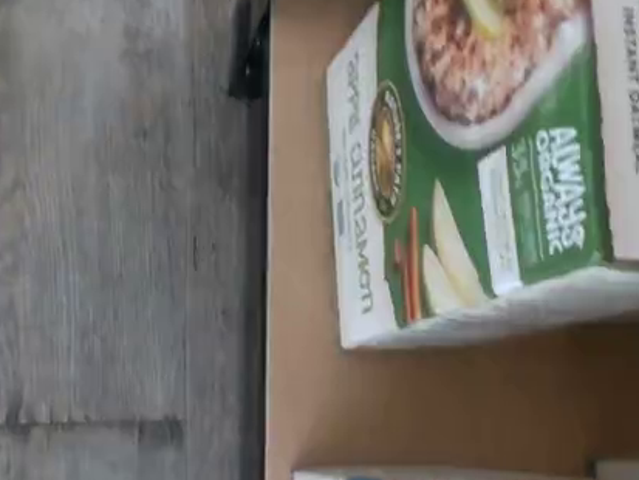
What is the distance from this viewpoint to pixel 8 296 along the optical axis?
447 millimetres

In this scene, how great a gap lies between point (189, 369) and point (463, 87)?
242 mm

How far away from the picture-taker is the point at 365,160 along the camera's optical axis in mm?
351

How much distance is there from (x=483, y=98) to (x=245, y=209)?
24.1 centimetres

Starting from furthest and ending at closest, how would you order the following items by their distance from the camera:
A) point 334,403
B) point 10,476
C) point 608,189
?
point 10,476 → point 334,403 → point 608,189

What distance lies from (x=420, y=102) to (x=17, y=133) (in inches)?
9.73

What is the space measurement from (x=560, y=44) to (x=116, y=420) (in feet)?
0.990

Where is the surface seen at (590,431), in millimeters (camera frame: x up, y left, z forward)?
(-84, -119, 411)

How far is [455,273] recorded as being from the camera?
0.275 metres

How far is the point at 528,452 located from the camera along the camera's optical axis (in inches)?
15.84

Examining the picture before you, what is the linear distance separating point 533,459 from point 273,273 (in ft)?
0.451

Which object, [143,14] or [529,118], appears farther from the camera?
[143,14]

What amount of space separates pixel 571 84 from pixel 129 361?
29.6cm

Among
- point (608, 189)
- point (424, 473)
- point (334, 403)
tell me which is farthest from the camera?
point (334, 403)

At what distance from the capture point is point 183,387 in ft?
1.495

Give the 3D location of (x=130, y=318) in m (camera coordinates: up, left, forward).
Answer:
(-0.039, 0.093, 0.458)

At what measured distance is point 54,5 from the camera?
1.594 ft

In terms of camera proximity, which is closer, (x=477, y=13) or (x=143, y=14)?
(x=477, y=13)

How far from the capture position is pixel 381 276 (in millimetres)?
335

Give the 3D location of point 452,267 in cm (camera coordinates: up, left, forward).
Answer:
(-0.8, -3.9, 27.7)

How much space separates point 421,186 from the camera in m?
0.298

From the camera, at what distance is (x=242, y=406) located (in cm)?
45.9

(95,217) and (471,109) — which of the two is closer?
(471,109)
